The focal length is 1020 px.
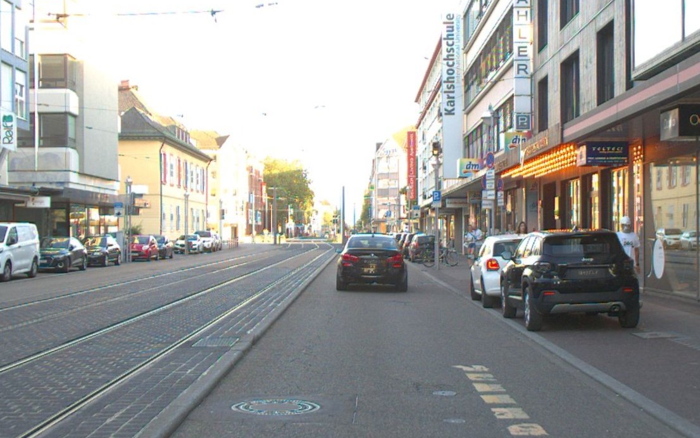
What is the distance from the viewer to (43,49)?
5941 centimetres

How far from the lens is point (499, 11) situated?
162 ft

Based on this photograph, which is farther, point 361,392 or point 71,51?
point 71,51

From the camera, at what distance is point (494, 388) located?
10323 millimetres

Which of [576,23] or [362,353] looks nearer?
[362,353]

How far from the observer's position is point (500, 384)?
10535 millimetres

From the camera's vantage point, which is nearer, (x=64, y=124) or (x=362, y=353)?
(x=362, y=353)

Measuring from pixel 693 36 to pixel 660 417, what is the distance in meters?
10.6

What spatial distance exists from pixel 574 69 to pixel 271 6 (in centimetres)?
1478

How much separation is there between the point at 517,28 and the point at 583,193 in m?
10.2

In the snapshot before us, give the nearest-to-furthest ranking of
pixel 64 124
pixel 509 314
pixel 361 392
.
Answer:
pixel 361 392, pixel 509 314, pixel 64 124

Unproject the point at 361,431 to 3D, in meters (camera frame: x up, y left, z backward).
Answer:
(-1.59, -0.09, -7.98)

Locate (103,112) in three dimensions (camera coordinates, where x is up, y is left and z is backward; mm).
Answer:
(6404, 15598, -65418)

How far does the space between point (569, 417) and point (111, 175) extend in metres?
61.8

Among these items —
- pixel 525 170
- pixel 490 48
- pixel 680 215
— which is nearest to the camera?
pixel 680 215

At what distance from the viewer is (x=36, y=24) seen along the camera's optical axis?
195ft

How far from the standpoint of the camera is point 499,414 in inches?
347

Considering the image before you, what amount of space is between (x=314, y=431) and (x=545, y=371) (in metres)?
4.47

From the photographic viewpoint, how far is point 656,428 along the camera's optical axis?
824 centimetres

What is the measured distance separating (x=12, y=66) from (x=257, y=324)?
36806 mm

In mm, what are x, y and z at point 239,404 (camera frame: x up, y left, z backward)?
(-1576, 980, -9128)

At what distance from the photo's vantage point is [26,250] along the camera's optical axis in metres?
37.4

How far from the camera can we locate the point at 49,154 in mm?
59307
